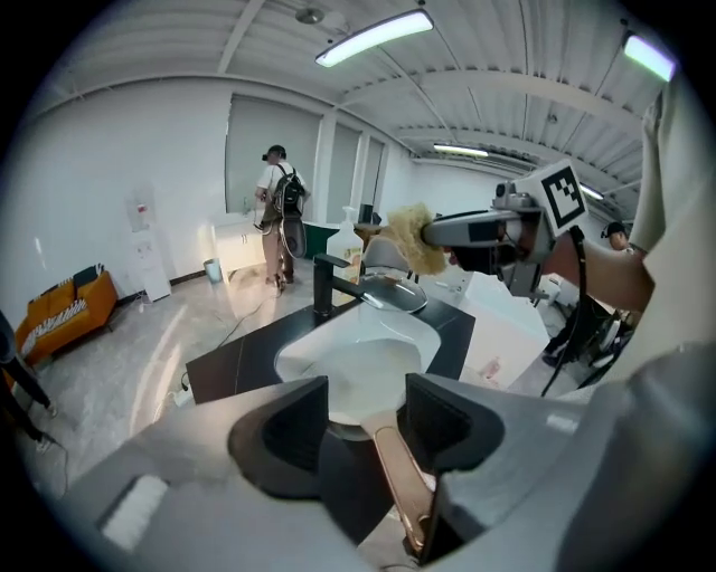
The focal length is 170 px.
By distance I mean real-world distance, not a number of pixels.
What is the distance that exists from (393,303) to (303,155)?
2.95 metres

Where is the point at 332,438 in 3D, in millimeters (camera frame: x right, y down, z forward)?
(-49, 263, 239)

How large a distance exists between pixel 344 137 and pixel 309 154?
0.81 m

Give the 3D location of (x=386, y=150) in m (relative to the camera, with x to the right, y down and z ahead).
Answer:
(0.581, -3.165, 3.149)

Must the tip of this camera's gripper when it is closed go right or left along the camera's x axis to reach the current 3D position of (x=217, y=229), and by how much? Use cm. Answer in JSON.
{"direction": "left", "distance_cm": 164.8}

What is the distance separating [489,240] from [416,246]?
8.4 centimetres

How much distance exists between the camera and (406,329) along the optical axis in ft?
1.66

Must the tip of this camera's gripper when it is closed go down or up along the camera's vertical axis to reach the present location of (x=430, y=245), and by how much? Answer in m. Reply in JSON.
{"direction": "up", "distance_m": 0.106}

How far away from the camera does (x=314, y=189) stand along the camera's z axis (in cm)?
268.0

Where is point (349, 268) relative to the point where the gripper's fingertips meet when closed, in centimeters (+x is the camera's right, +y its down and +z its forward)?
(-3.9, -11.3, 35.6)

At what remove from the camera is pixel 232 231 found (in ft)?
5.47

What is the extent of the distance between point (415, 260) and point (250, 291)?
2.13m

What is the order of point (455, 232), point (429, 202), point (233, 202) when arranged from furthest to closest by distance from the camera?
point (429, 202)
point (233, 202)
point (455, 232)

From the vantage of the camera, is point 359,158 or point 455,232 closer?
point 455,232

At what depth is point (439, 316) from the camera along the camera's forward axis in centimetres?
56.1

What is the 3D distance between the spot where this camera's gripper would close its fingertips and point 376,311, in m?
0.44

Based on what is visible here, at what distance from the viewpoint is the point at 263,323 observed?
1.43 metres

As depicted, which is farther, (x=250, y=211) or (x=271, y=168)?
(x=250, y=211)

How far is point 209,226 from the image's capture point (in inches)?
67.10

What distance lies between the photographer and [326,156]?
241.3 cm

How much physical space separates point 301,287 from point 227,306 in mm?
870

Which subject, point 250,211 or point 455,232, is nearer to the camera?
point 455,232

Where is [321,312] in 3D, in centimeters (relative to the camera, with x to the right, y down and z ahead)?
(-11.9, 6.8, 50.2)

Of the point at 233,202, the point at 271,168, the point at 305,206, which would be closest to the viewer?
the point at 271,168

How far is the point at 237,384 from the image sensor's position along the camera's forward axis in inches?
10.96

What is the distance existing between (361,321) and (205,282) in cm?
243.4

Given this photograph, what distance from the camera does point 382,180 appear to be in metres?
3.51
